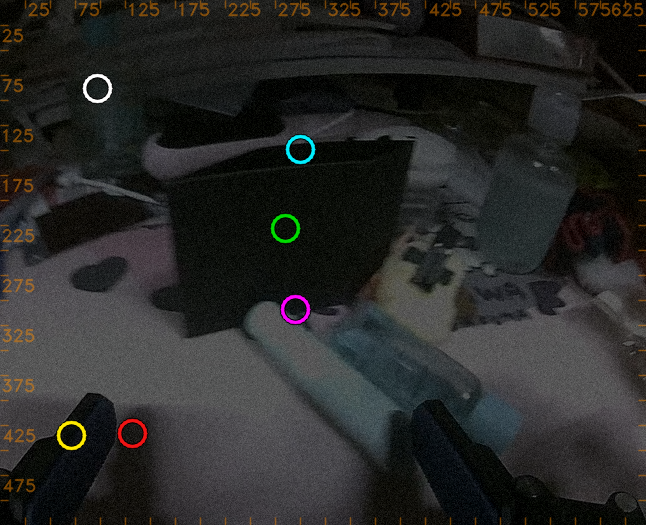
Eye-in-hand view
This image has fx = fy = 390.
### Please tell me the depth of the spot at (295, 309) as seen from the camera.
160 millimetres

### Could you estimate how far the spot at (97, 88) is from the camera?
205 millimetres

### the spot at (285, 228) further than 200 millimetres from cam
no

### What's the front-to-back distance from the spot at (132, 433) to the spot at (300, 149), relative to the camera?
24 millimetres

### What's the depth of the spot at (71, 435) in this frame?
73 millimetres

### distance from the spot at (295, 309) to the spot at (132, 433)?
80 millimetres

